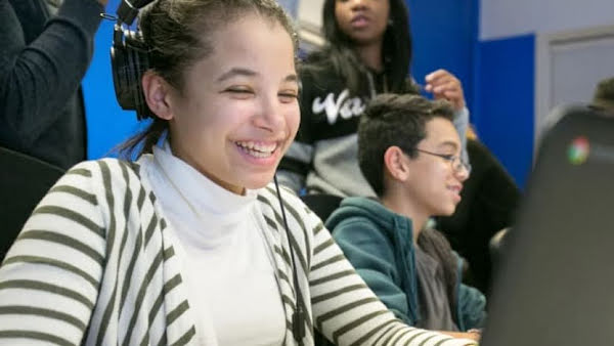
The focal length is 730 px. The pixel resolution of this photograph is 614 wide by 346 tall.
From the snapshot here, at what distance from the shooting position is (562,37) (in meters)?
4.14

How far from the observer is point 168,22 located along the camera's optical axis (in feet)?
3.17

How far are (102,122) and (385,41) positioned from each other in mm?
796

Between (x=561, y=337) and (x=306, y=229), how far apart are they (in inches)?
28.1

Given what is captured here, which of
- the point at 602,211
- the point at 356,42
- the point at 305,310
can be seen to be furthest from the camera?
the point at 356,42

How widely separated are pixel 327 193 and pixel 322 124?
7.4 inches

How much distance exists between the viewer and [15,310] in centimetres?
70

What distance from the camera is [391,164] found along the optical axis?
5.52 feet

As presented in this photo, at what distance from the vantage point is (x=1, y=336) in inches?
27.0

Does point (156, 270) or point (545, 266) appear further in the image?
point (156, 270)

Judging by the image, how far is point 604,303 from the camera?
12.6 inches

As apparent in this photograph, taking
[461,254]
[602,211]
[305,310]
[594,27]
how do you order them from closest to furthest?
[602,211] < [305,310] < [461,254] < [594,27]

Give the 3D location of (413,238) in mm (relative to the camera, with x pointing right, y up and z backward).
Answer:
(230, -140, -1573)

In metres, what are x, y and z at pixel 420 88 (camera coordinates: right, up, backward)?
(0.30, 0.23, -1.97)

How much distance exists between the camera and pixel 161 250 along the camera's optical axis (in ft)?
2.72

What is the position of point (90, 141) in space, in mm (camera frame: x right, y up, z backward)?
(-580, 84, -1964)

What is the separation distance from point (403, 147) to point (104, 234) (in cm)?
101

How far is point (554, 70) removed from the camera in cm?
421

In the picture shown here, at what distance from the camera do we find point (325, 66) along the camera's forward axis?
1802 millimetres

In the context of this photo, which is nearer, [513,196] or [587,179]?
[587,179]

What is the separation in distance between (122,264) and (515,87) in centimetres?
378

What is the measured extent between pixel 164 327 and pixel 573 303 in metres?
0.56

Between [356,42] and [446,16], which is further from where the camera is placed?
[446,16]
